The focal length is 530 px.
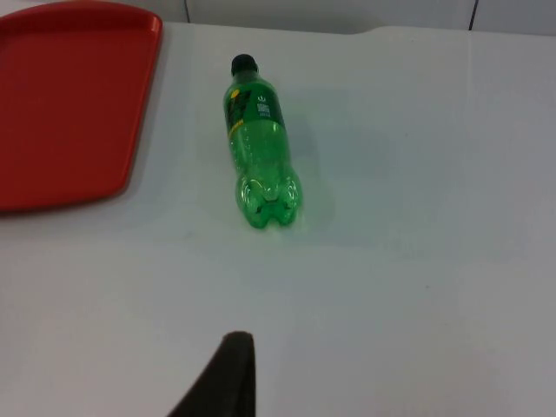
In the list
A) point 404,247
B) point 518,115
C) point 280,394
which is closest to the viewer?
point 280,394

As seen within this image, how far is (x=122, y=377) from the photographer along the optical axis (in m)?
0.42

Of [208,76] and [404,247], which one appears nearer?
[404,247]

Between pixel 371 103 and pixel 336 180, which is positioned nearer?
pixel 336 180

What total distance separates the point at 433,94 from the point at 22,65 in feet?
1.72

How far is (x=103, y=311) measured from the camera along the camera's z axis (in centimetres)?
45.8

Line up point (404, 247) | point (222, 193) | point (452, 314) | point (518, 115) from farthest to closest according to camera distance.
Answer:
point (518, 115) > point (222, 193) > point (404, 247) > point (452, 314)

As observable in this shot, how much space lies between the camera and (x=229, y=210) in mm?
524

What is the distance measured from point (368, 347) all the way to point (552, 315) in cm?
15.3

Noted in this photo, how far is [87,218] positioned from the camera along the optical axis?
1.728ft

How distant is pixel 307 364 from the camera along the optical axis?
41.7 cm

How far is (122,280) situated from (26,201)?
0.14 meters

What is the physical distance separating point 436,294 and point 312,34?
42.6cm

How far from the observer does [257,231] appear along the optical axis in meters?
0.51

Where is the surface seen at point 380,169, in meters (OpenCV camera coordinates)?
(0.108, -0.056, 0.551)

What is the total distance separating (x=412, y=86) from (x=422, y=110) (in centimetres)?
4.6

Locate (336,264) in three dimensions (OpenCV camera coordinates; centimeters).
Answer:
(5.4, 3.7, 47.7)

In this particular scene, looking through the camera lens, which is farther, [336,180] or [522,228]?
[336,180]

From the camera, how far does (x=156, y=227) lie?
0.52m

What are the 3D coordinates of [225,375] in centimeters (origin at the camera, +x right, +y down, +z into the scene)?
(-0.9, 2.6, 9.1)

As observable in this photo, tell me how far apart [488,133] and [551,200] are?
4.15 inches

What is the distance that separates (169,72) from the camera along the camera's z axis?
67.8 centimetres

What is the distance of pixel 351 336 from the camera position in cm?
43.1
